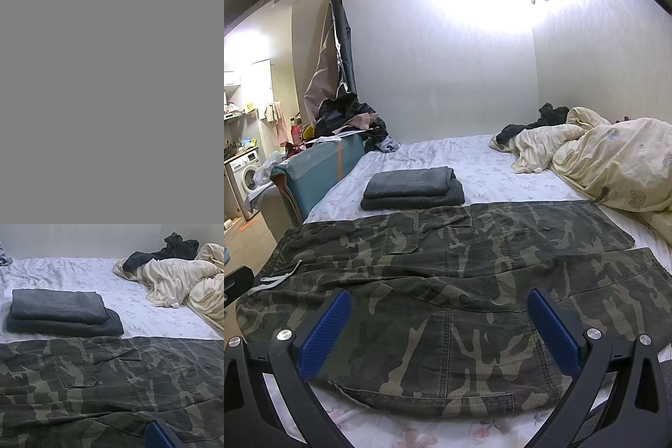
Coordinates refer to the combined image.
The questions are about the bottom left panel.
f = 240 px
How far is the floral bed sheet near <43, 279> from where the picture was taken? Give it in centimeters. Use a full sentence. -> The range from the camera to the floral bed sheet near <43, 279> is 111.4cm.
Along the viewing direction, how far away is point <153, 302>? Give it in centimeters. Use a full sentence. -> From where the picture was taken, point <153, 302> is about 101.3cm away.
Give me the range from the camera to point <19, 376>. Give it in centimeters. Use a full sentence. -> The camera sees point <19, 376> at a depth of 43.1cm.
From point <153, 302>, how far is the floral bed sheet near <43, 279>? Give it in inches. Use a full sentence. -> From point <153, 302> to the floral bed sheet near <43, 279> it is 21.3in.
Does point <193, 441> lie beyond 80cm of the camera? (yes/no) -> no
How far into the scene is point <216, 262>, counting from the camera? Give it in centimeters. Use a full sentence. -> The distance between the lens and point <216, 262> is 117.3cm.
